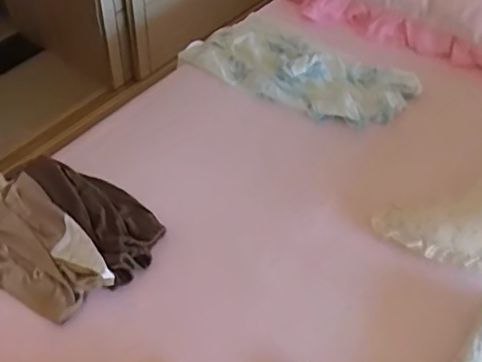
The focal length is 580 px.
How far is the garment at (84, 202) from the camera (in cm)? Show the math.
Edge pixels: (42, 156), (146, 268)
Real span ≈ 30.3 cm
Span in pixels = sqrt((146 - 42)^2 + (268 - 156)^2) = 153 px
Depth = focal length * real span / span in pixels = 580 * 30.3 / 153 = 114.9 cm
